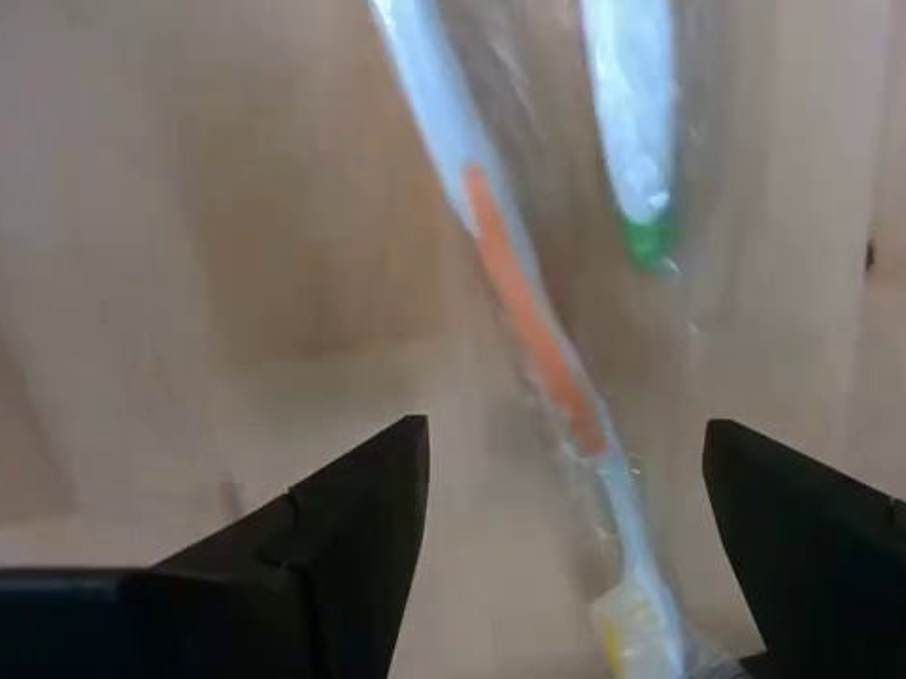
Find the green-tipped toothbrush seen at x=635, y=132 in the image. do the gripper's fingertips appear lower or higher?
lower
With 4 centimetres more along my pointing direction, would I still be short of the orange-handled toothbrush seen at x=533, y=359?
no
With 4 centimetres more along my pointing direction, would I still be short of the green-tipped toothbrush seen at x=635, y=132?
no
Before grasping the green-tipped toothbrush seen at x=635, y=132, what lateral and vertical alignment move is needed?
right: 1 centimetre, up: 5 centimetres
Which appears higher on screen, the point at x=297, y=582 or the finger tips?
the finger tips
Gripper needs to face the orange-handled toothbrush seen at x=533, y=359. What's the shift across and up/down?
left: 1 centimetre, up: 1 centimetre
